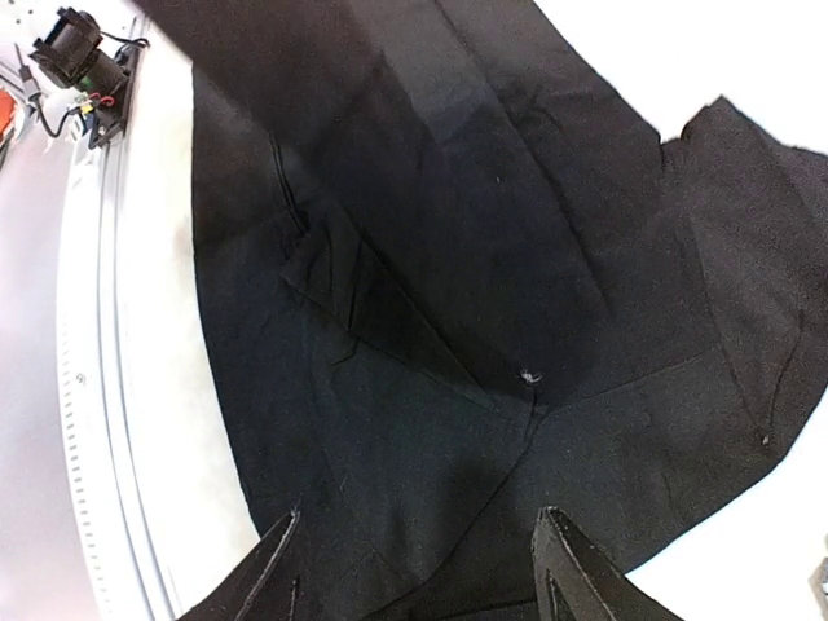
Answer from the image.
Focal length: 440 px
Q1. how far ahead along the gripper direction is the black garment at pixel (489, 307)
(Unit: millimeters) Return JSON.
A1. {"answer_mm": 175}

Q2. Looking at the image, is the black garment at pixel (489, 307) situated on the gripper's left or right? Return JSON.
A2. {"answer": "right"}

